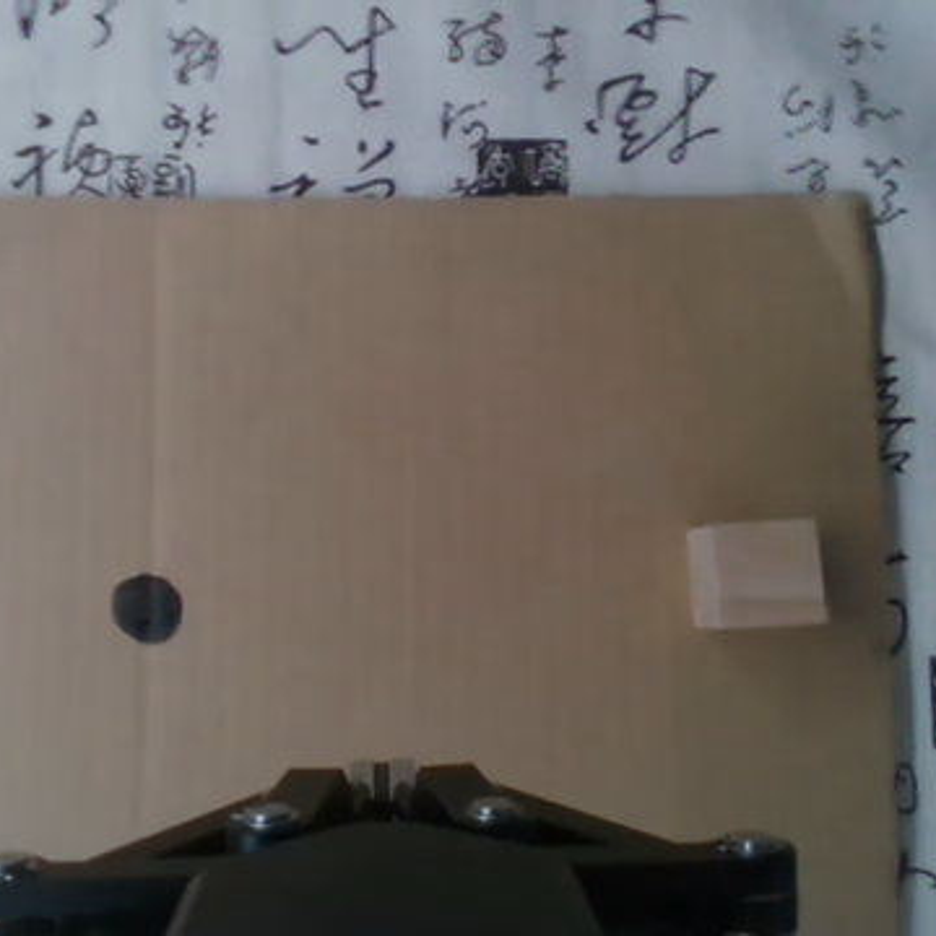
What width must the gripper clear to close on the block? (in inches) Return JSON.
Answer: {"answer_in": 1.4}
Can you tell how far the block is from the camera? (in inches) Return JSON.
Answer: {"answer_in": 13.0}
